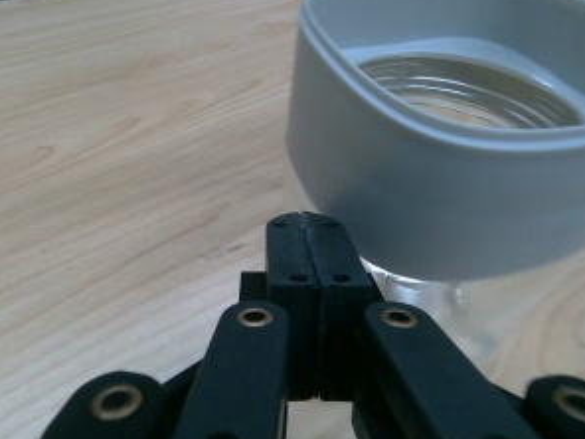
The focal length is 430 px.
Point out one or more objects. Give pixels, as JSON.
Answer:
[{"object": "grey collar", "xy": [451, 186]}]

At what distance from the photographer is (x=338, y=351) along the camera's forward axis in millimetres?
85

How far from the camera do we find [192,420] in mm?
51

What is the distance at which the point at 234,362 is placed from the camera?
0.202 feet

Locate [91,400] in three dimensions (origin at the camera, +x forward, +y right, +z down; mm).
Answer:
(55, -27, 24)

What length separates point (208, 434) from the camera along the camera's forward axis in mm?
49

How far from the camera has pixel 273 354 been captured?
0.064m

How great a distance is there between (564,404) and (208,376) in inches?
1.89

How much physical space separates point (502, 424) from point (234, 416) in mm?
33

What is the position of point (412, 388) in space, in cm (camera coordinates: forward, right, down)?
(5.9, 1.6, 2.3)

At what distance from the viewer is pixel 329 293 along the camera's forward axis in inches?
3.22

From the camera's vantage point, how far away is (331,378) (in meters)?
0.086

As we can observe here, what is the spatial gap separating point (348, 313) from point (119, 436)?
4.7 cm

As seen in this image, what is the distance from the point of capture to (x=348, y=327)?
0.275ft

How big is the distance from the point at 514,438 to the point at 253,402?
0.102ft
